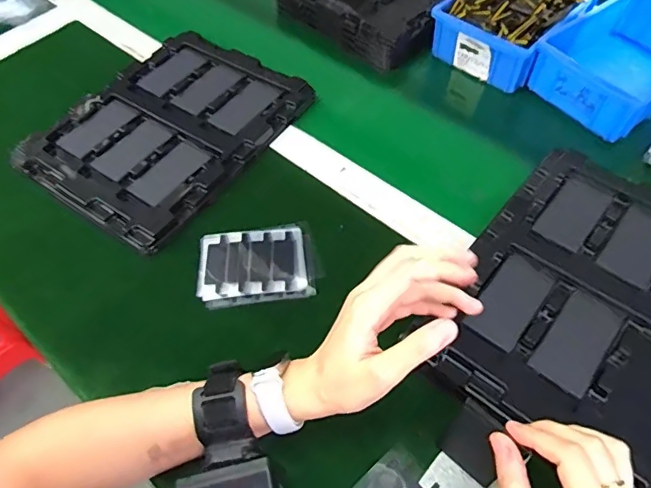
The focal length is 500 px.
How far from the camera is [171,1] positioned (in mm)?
971

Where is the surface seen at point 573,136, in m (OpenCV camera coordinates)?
(0.286, -0.124, 0.581)

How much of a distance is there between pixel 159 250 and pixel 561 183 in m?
0.40

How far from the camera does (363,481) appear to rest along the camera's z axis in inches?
14.75

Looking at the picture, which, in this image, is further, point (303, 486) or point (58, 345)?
point (58, 345)

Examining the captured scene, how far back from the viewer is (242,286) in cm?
46.2

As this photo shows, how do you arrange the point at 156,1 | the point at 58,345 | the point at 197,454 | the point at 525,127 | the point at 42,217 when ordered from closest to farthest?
the point at 197,454 → the point at 58,345 → the point at 42,217 → the point at 525,127 → the point at 156,1

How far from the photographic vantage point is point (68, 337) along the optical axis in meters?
0.46

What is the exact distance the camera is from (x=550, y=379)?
380 mm

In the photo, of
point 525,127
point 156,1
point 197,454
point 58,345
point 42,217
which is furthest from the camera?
point 156,1

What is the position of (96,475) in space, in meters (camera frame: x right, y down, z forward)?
(-0.156, 0.158, 0.343)

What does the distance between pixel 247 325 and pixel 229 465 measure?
132 millimetres

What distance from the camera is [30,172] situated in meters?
0.55

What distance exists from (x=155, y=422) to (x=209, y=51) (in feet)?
1.56

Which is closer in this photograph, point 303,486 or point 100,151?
point 303,486

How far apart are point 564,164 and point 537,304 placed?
169mm

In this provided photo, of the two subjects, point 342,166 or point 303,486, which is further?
point 342,166

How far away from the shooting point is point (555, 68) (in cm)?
56.4

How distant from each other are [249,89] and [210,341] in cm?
31.7

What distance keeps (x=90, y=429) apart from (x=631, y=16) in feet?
2.46

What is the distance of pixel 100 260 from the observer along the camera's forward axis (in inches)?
19.37

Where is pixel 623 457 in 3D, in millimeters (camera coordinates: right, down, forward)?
(170, 121, 287)

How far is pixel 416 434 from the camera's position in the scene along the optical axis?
1.277 ft
